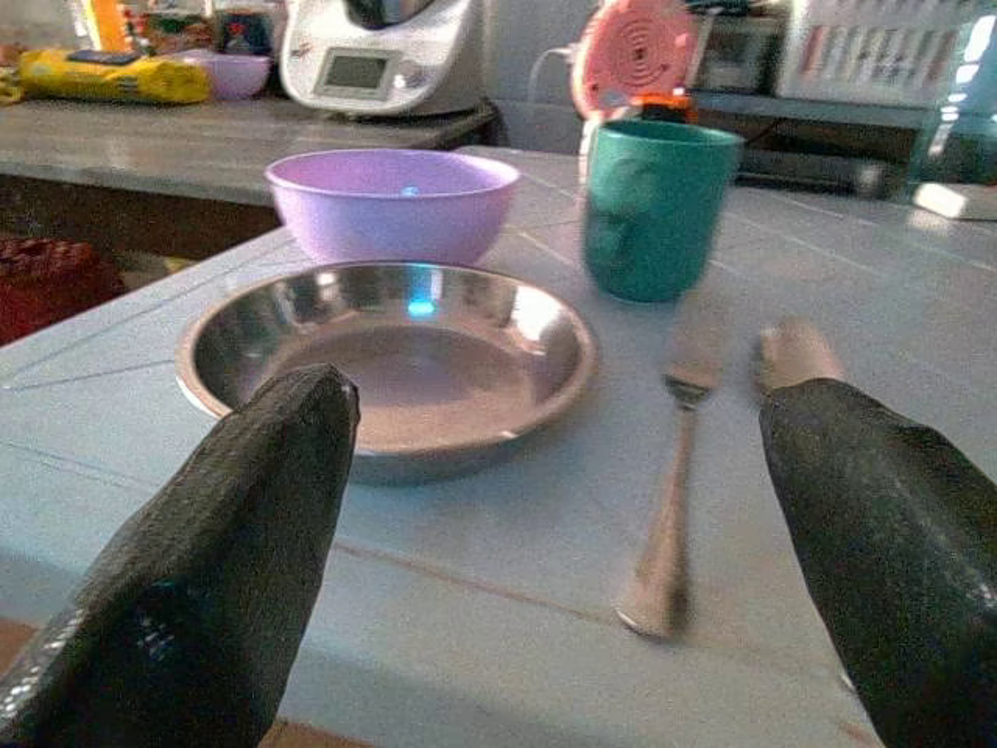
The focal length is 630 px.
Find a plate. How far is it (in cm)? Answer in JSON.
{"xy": [465, 359], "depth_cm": 28.5}
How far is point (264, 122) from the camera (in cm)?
86.5
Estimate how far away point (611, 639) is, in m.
0.160
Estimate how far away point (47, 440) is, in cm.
21.7
